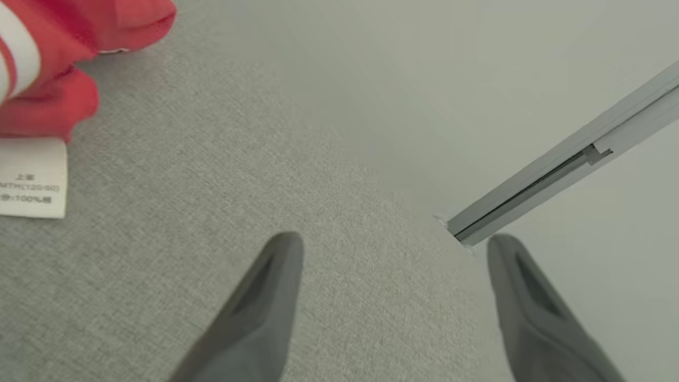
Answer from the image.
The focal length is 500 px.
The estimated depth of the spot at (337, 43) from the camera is 27.3 in.
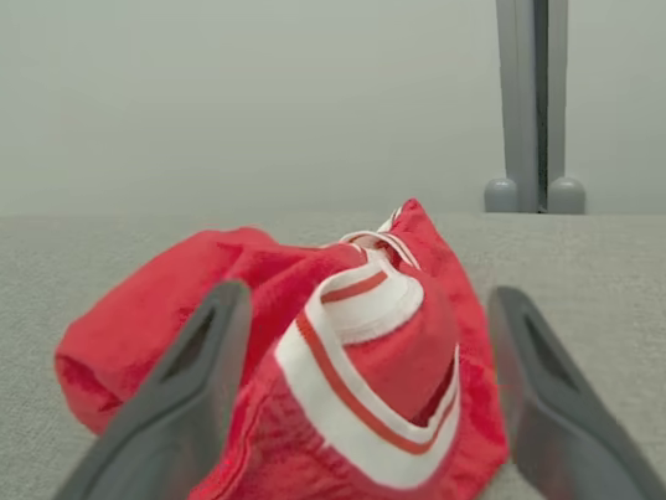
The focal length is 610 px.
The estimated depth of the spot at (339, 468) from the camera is 5.9 in.
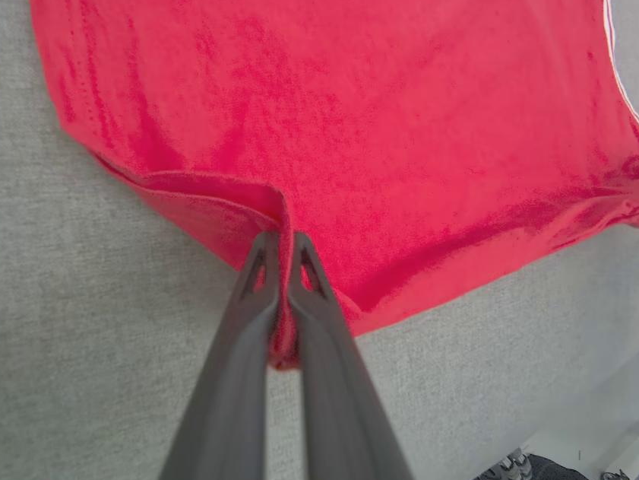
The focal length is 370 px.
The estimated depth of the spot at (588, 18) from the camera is 10.8 in.
